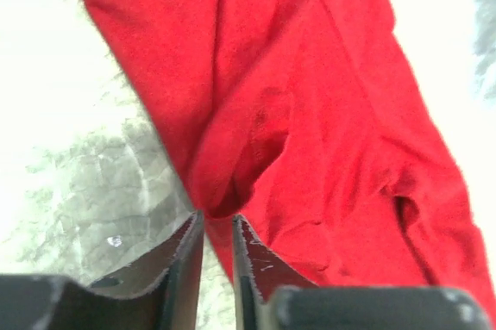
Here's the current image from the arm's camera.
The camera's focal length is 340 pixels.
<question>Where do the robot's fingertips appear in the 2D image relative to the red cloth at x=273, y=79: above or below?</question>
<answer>below</answer>
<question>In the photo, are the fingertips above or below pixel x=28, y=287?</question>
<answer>above</answer>
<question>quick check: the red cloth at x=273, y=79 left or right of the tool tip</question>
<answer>right</answer>
